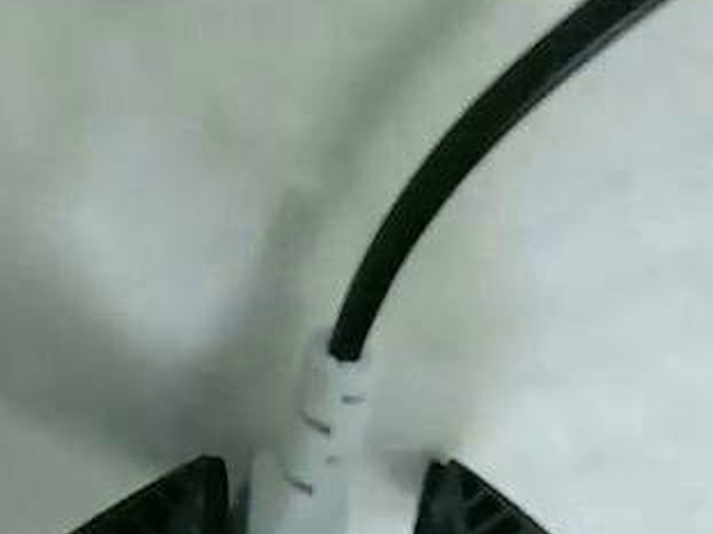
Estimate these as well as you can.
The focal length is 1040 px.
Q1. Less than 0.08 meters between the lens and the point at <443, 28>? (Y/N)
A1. N

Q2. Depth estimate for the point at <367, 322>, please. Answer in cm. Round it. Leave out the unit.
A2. 10

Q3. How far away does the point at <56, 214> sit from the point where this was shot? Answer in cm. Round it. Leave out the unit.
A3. 11

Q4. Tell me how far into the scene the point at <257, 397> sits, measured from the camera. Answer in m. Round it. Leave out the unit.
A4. 0.12

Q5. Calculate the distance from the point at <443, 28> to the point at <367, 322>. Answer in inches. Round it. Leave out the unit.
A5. 1

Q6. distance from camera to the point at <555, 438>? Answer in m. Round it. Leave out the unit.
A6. 0.13

